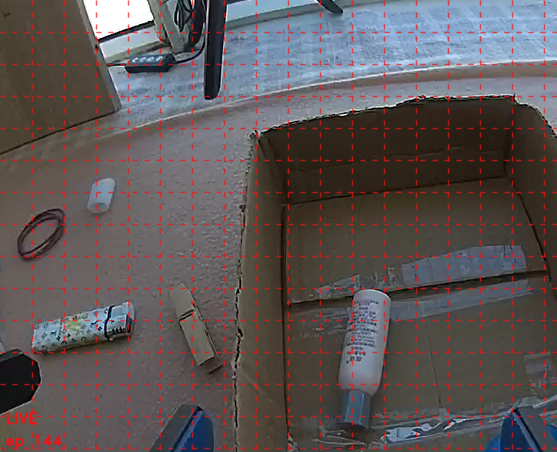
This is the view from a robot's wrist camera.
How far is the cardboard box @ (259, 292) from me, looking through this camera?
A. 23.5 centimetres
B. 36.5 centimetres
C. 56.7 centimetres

A.

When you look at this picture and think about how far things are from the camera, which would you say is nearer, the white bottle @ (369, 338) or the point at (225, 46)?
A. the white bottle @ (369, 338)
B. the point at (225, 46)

A.

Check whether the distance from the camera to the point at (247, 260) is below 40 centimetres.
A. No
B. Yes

B.

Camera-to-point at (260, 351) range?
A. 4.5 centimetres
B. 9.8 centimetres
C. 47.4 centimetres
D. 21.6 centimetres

D.

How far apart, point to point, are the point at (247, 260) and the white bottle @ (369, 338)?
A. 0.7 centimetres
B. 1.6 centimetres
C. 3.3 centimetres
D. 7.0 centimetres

D.

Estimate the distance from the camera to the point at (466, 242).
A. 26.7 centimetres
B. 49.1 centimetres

A.

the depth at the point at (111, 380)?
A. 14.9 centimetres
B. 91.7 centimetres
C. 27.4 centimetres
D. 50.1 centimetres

C.

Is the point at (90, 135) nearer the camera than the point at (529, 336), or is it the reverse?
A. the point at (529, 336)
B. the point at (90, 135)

A.

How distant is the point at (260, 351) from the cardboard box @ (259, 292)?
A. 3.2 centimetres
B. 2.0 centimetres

A.

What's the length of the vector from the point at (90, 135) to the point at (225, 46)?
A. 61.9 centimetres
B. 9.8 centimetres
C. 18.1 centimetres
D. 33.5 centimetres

C.

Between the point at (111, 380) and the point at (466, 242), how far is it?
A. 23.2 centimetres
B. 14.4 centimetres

A.

